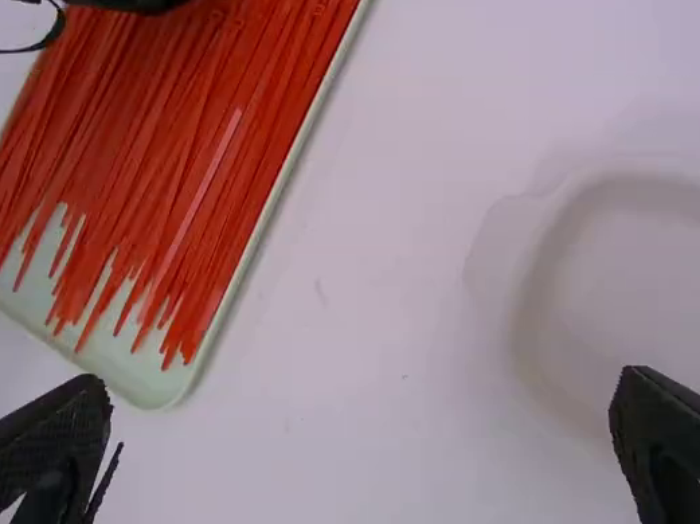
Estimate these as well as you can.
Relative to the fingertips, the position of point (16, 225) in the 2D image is higher.
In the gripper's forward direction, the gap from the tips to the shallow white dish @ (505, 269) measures 15cm.
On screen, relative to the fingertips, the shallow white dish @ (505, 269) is higher.
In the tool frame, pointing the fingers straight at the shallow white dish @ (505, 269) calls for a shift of 7cm to the right and 7cm down.
